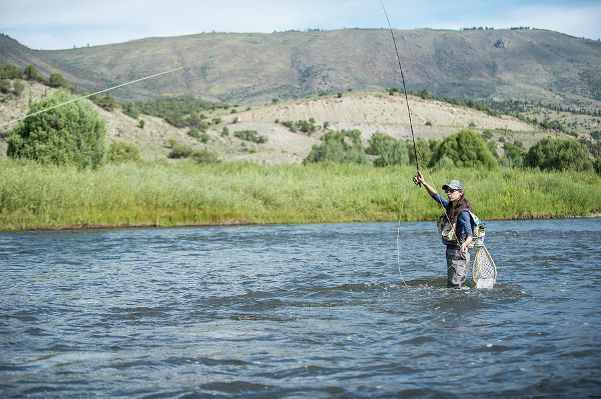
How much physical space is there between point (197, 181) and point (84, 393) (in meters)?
20.3

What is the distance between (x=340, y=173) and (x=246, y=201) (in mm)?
7883

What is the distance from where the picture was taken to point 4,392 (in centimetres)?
509

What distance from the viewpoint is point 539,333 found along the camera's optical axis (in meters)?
6.65

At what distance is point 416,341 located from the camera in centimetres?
651

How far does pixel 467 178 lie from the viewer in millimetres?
27469

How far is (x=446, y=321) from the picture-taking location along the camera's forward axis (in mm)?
7359

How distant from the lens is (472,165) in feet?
116

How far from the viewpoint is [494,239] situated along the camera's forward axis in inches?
659

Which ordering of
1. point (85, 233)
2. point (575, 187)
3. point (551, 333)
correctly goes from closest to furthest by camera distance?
point (551, 333) < point (85, 233) < point (575, 187)

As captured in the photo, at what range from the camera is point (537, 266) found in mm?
11586

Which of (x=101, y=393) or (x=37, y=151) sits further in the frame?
(x=37, y=151)

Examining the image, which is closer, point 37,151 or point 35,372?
point 35,372

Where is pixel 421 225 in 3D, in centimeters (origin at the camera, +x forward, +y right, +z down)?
(2177, 451, 99)

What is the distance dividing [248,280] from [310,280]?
1.13m

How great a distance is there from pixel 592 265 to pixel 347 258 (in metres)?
5.08

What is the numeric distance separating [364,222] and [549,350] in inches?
705

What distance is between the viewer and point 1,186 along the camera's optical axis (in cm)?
2027

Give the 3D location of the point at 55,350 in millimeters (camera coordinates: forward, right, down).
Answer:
(6324, -2662, 1645)

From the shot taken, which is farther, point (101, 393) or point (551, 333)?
point (551, 333)

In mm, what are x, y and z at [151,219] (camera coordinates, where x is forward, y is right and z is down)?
(22094, -5646, 774)

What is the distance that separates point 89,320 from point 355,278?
488 cm

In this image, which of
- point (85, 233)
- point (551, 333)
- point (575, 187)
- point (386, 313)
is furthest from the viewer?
point (575, 187)
